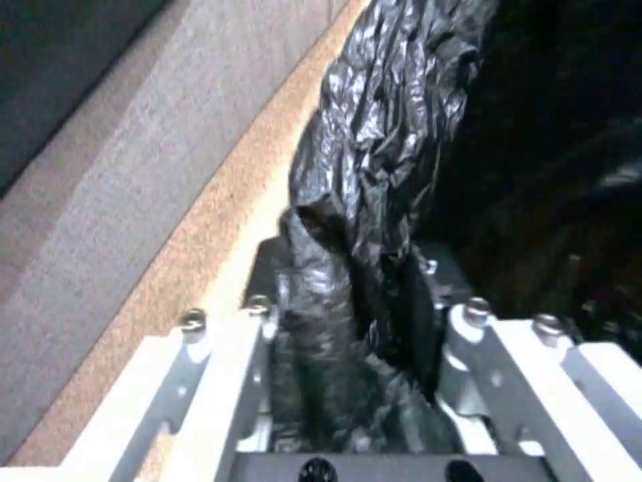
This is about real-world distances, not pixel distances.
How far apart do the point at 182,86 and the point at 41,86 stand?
11.8 cm

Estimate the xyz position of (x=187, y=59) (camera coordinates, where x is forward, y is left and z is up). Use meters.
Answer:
(0.305, 0.124, 0.127)

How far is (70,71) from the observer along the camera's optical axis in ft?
0.727

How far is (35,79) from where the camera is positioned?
0.207m

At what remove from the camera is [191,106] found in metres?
0.330

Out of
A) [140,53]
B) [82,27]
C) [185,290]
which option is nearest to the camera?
[82,27]

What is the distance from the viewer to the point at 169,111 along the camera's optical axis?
0.311m

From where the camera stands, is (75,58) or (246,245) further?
(246,245)

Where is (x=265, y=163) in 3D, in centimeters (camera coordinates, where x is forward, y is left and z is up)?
(43.7, 7.2, 7.6)

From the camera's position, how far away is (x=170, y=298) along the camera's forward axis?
377 millimetres

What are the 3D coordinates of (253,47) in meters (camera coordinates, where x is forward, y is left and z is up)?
(0.377, 0.076, 0.167)

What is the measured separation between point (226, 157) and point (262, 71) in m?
0.092

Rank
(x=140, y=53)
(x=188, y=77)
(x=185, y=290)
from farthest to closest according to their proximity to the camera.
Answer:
(x=185, y=290), (x=188, y=77), (x=140, y=53)

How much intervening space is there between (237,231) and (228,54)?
0.153 meters

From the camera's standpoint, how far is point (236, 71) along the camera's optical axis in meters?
0.366

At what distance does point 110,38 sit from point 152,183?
119 millimetres

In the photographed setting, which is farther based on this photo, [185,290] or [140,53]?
[185,290]

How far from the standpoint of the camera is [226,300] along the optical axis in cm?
37.8

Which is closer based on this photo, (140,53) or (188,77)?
(140,53)

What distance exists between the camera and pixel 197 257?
15.26 inches

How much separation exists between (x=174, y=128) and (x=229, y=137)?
8.4cm

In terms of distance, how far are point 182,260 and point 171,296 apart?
0.111 feet

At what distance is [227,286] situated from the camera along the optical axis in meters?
0.381
